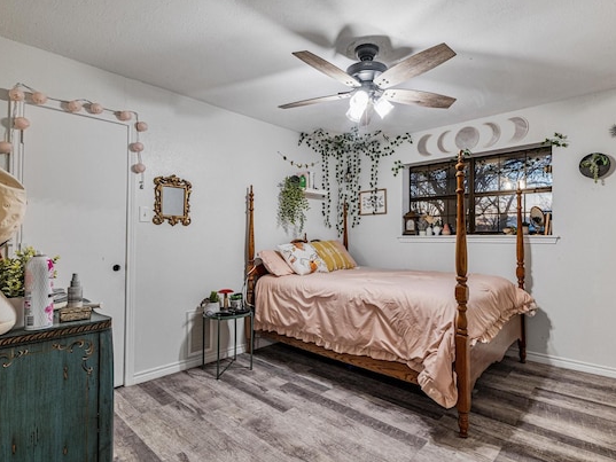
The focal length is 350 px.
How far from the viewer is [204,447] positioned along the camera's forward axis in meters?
2.04

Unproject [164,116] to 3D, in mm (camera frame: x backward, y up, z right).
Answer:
(-3103, 1001, -1240)

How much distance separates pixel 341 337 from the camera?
8.87 ft

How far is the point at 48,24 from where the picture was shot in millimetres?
2223

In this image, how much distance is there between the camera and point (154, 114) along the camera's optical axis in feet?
9.98

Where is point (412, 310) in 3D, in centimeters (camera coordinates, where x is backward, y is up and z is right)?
(-230, -53, 71)

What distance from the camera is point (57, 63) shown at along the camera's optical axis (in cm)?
258

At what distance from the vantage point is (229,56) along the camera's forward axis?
2.51 m

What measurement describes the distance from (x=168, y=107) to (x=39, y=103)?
914 millimetres

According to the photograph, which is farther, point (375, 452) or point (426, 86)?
point (426, 86)

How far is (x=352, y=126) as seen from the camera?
13.1 ft

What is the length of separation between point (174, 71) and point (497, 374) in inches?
144

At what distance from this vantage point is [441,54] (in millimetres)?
1893

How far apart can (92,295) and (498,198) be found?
395 centimetres

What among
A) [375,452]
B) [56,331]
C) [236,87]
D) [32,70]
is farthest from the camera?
[236,87]

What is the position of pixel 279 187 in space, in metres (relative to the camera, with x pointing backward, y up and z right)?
(-4.03, 0.50, -0.32)

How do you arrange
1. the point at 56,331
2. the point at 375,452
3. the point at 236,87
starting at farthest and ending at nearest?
the point at 236,87 > the point at 375,452 > the point at 56,331

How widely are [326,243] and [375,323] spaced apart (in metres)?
1.76

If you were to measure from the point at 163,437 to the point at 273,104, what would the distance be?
2809 mm

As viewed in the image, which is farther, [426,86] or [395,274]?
[395,274]

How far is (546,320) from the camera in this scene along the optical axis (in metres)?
3.19

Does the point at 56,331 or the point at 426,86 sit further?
the point at 426,86

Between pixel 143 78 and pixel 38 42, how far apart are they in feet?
2.19
